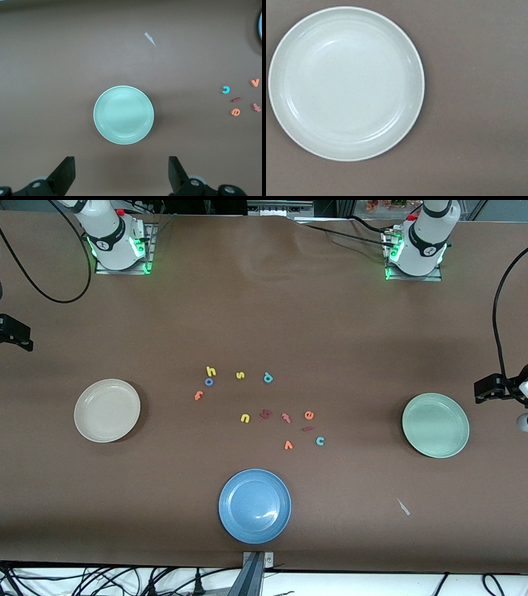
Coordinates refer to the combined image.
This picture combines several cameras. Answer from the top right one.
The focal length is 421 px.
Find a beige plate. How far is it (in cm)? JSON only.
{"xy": [347, 85], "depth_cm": 55.6}
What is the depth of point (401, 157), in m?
0.579
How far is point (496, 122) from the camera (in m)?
0.567
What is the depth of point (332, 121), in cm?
56.6
